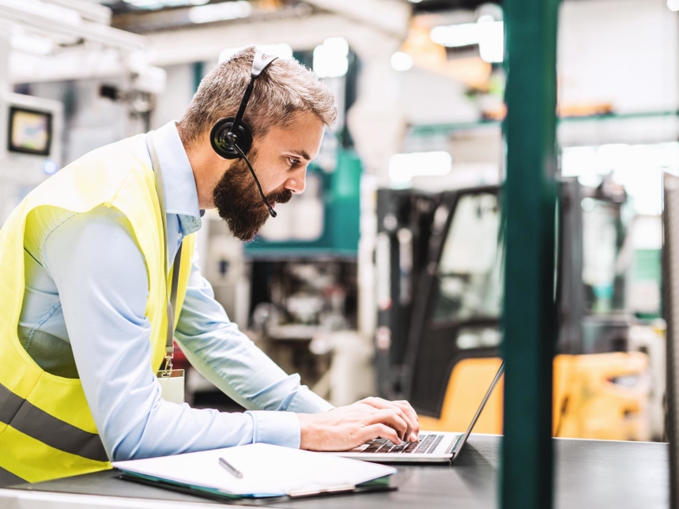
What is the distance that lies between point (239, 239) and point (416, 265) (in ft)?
13.9

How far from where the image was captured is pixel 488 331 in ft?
17.1

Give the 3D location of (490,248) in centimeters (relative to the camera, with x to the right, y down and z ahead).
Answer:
(111, -4, 561)

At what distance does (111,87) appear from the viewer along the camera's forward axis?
473cm

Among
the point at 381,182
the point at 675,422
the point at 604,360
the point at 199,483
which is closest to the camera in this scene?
the point at 675,422

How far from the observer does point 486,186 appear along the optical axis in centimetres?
544

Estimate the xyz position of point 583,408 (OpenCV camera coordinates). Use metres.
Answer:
(1.70, 1.07, 5.27)

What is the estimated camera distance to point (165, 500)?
1.06 meters

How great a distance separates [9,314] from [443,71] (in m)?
8.38

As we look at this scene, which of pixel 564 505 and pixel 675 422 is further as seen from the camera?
pixel 564 505

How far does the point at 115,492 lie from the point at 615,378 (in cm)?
515

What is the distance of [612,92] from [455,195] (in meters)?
5.97

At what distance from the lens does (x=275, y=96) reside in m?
1.63

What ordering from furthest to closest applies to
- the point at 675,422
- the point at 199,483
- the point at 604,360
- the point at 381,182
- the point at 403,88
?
the point at 403,88
the point at 381,182
the point at 604,360
the point at 199,483
the point at 675,422

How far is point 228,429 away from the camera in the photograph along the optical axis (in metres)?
1.39

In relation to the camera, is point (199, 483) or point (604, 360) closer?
point (199, 483)

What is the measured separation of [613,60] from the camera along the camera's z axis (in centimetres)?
1044

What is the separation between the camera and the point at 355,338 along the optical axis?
7596 mm

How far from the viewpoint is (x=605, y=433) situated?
17.7 ft

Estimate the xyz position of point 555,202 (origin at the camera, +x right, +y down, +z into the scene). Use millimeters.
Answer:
(264, -63, 926)

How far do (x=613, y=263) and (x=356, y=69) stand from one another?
433 cm

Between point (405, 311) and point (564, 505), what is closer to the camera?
point (564, 505)

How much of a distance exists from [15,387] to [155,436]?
0.28 meters
